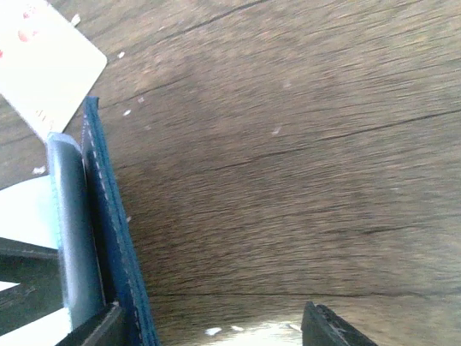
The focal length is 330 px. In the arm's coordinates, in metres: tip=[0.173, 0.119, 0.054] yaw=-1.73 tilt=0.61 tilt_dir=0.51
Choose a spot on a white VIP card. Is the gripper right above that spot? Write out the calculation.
White VIP card: at (38, 62)
Spot straight below the gripper: (255, 294)
Error right in the image: about -0.115 m
Error up in the image: about 0.111 m
Image right, in the arm's axes = (cos(yaw), sin(yaw)) = (cos(-1.73), sin(-1.73)) = (-0.159, -0.987)
Image up, in the arm's axes = (-sin(yaw), cos(yaw)) = (0.987, -0.159)
Move = error right * image right + error up * image up = -0.115 * (-0.159, -0.987) + 0.111 * (0.987, -0.159) = (0.128, 0.096) m
New position = tip + move = (0.173, 0.119) + (0.128, 0.096) = (0.301, 0.215) m
Length of the move = sqrt(0.128^2 + 0.096^2) = 0.160 m
Lined up (within 0.02 m)? 0.160 >= 0.02, so no
